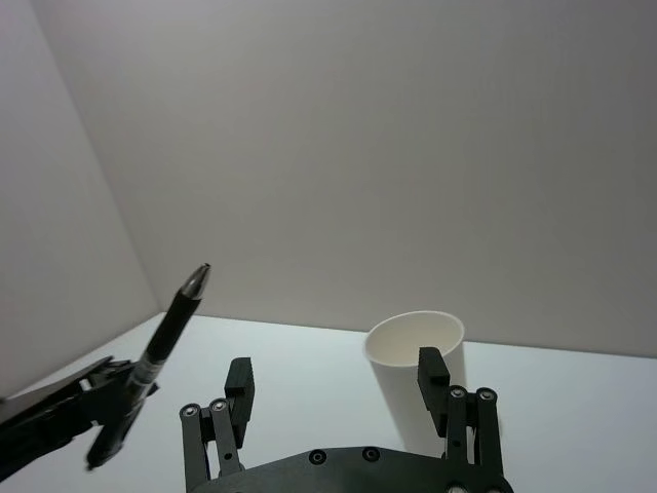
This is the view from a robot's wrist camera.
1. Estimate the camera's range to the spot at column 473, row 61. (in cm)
37.3cm
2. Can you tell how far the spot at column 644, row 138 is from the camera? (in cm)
32.6cm
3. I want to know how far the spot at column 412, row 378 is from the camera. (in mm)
307mm
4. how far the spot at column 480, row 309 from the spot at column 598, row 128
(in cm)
23.0cm
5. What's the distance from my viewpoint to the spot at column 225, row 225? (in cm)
68.4cm
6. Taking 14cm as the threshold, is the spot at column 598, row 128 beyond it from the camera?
yes
